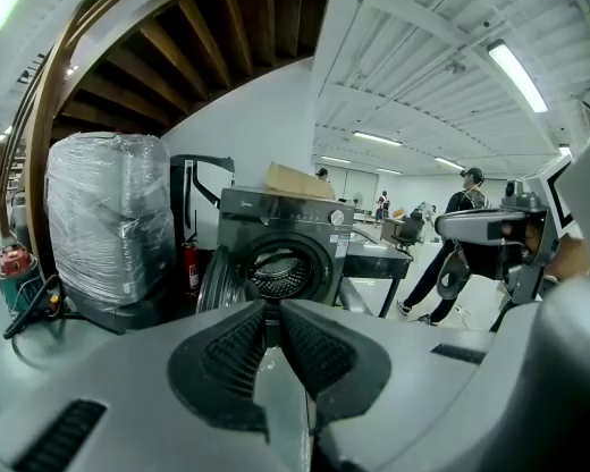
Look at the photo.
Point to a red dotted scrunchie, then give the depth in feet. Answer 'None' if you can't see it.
None

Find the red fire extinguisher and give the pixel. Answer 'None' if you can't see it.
(x=190, y=262)

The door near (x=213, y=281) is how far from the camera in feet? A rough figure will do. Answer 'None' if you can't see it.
1 foot

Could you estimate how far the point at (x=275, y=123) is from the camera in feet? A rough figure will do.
5 feet

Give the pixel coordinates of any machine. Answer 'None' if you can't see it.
(x=284, y=234)

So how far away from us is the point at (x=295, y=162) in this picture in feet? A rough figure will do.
6 feet

